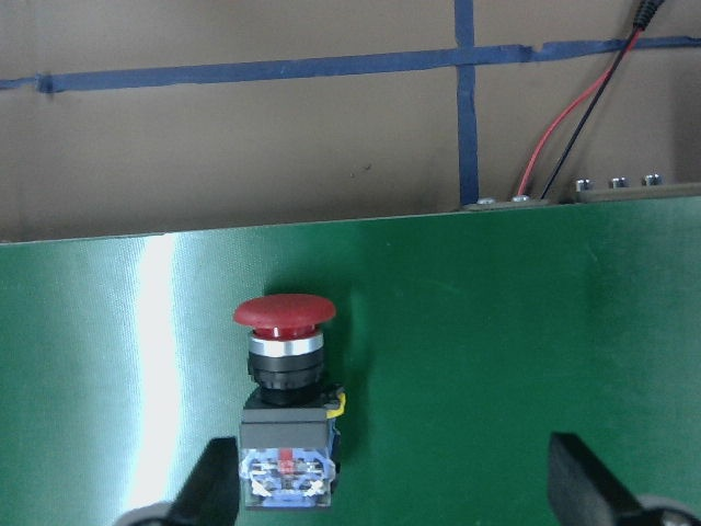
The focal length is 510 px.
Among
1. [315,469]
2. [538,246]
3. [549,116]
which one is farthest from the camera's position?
[549,116]

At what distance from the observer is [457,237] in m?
0.213

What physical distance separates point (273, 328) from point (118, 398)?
8.5cm

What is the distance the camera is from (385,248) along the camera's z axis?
215mm

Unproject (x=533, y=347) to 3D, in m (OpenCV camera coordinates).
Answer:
(0.076, 0.036, 0.214)

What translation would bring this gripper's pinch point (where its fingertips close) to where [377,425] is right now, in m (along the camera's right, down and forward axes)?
(-0.001, 0.012, 0.058)

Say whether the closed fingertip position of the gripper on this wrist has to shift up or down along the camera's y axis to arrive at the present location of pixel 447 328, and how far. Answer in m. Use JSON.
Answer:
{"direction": "up", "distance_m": 0.030}

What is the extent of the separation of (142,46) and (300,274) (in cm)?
17.5

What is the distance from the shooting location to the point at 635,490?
21.3 centimetres

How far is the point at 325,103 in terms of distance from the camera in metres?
0.284

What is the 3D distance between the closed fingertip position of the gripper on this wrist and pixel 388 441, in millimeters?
61

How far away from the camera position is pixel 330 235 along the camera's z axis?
0.707 ft

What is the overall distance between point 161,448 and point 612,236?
213mm

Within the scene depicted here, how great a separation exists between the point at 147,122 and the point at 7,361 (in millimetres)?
144

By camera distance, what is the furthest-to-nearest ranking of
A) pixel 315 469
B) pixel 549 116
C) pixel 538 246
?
pixel 549 116, pixel 538 246, pixel 315 469

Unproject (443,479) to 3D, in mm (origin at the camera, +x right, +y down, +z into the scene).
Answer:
(38, 92, 217)

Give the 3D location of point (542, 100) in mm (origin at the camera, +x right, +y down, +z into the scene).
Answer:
(103, -89, 277)

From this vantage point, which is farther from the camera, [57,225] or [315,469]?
[57,225]

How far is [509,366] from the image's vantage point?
215 mm

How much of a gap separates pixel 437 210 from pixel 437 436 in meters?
0.122

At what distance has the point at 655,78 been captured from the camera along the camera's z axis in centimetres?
27.4

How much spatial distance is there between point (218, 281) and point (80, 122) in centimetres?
15.1

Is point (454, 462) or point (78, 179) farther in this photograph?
point (78, 179)

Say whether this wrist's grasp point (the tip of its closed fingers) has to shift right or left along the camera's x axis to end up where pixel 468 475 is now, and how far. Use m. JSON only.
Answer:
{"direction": "right", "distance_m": 0.037}

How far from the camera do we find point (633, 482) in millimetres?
213

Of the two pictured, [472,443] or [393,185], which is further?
[393,185]

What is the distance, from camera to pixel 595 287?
0.694 ft
